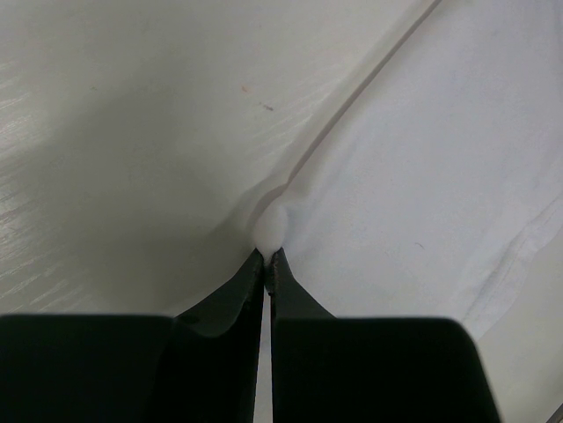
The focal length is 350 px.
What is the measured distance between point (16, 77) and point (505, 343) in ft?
1.08

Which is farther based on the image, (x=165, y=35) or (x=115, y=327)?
(x=165, y=35)

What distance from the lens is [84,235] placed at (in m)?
0.12

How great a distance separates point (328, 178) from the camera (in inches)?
6.06

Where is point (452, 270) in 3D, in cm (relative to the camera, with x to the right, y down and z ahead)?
(10.4, 3.4, 20.8)

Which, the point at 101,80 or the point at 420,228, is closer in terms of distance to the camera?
the point at 101,80

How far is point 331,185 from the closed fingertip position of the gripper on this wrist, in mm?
42

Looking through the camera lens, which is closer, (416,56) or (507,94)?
(416,56)

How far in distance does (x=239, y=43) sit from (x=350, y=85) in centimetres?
5.1

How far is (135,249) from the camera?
125 millimetres

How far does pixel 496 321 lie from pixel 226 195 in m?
0.23

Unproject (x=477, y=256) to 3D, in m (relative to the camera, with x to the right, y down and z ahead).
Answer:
(0.122, 0.026, 0.214)

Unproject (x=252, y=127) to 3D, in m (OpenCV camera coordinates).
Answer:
(-0.011, -0.034, 0.133)

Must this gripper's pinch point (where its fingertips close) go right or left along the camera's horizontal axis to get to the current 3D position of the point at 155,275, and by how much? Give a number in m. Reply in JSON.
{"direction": "left", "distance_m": 0.042}

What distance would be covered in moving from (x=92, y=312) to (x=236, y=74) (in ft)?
0.33

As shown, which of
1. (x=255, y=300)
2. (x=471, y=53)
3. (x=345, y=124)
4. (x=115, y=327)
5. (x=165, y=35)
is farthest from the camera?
(x=471, y=53)

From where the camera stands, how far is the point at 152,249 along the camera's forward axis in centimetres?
12.8

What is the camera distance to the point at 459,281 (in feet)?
0.70

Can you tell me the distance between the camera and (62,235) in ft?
0.37

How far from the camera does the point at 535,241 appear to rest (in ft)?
0.79

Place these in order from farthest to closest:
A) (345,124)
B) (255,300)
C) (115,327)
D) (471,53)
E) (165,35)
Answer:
(471,53), (345,124), (165,35), (255,300), (115,327)

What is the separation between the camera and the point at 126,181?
0.387ft

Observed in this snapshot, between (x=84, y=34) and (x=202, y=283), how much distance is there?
94 mm

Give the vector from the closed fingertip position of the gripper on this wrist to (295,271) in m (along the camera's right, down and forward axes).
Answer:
(0.012, 0.009, 0.009)

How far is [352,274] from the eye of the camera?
174 millimetres

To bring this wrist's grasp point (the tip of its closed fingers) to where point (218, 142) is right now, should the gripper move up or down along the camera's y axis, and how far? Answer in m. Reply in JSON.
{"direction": "up", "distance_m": 0.044}
